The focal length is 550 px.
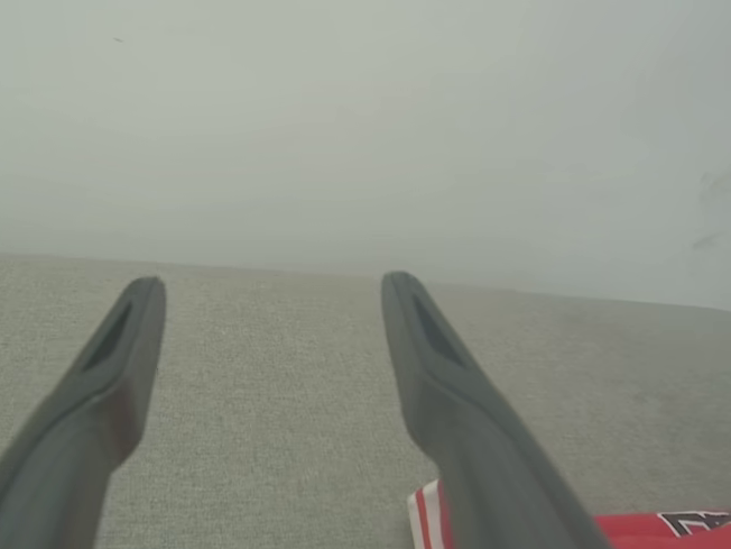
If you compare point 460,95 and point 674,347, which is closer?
point 674,347

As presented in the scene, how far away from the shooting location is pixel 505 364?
0.436 m

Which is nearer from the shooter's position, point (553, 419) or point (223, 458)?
point (223, 458)

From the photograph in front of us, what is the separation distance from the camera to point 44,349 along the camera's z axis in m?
0.323

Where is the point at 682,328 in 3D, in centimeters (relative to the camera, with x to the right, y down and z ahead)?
(31.3, 5.3, 58.4)

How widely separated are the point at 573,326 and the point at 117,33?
1.759ft

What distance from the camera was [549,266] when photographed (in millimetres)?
826

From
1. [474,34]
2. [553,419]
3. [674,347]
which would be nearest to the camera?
[553,419]

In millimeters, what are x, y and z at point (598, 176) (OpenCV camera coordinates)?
(313, -134, 780)

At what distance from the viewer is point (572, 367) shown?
454 mm

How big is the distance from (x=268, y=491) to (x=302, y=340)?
13.9 centimetres

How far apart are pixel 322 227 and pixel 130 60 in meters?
0.296

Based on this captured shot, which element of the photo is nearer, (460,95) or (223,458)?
(223,458)

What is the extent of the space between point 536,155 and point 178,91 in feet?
1.496

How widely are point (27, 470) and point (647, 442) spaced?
0.406 m

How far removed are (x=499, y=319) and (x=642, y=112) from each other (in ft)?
1.406

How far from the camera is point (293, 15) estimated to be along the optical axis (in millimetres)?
576

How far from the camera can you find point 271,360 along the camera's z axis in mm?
370

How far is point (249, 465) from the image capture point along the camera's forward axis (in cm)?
28.6

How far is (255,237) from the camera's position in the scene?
2.238 feet

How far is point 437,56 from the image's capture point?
640mm

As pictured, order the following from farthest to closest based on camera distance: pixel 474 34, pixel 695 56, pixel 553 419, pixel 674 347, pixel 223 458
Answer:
pixel 695 56
pixel 474 34
pixel 674 347
pixel 553 419
pixel 223 458

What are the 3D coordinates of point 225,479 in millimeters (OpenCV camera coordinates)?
(-70, 103, 273)
